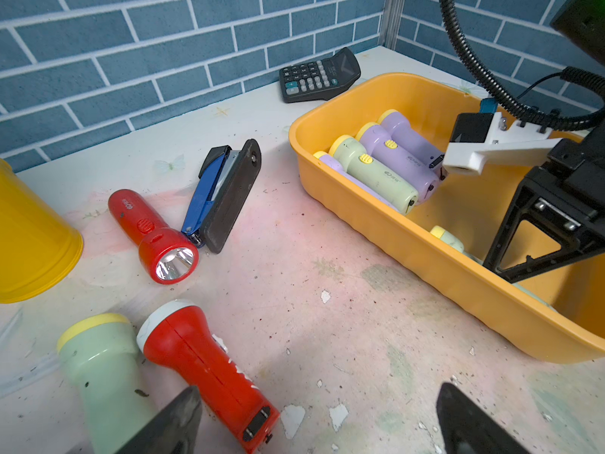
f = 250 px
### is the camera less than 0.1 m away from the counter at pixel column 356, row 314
No

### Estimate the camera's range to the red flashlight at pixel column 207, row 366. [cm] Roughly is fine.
18

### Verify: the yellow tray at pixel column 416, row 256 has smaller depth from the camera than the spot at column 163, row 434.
No

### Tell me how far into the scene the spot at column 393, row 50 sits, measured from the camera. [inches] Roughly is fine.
27

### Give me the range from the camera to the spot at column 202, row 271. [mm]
272

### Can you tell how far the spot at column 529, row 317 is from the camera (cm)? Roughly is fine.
17

